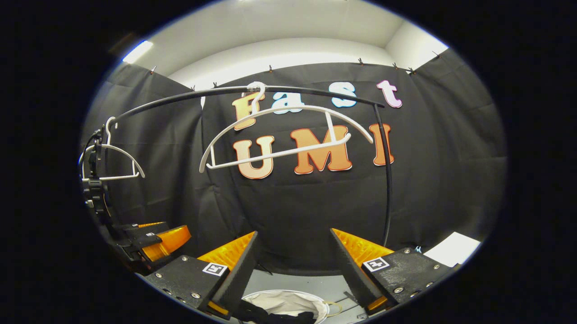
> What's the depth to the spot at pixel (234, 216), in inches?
37in
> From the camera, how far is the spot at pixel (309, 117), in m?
0.93m
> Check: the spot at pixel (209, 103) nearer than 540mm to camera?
No
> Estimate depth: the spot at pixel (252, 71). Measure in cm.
102cm
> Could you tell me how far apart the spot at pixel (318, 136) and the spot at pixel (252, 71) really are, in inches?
37in
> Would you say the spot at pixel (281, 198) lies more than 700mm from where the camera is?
Yes
